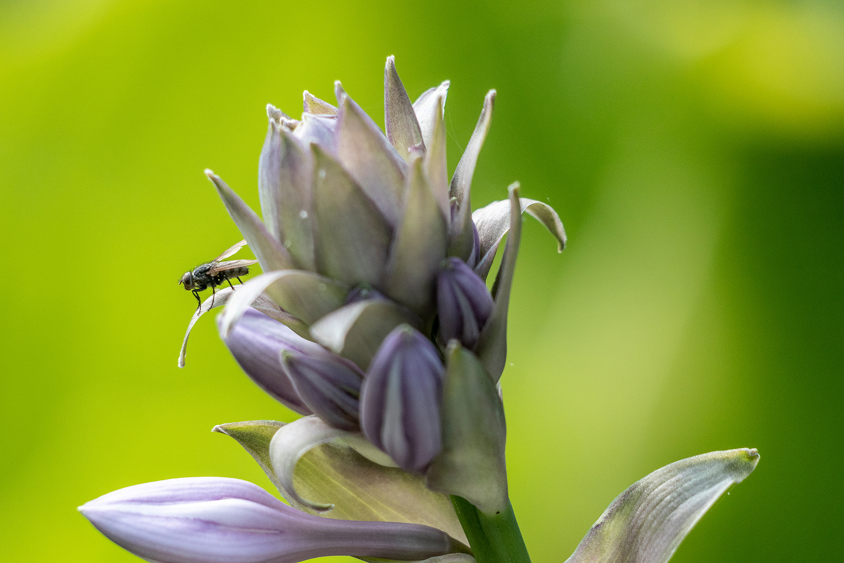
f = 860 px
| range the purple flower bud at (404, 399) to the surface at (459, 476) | 1 centimeter |
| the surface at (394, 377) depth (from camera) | 8 centimeters |
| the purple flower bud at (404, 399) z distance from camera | 8 centimeters |
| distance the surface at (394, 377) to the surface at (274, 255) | 2 centimeters |
